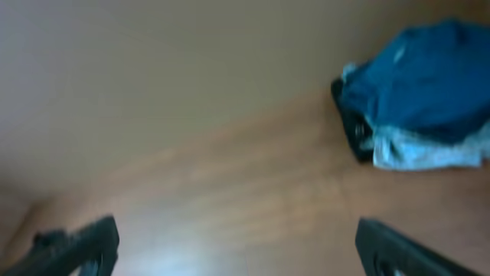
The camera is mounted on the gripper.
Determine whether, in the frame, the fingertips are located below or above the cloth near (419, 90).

The fingertips appear below the cloth near (419, 90) in the frame.

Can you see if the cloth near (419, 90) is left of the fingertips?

no

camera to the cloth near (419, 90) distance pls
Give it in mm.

I'd say 367 mm.

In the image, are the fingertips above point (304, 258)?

Yes.

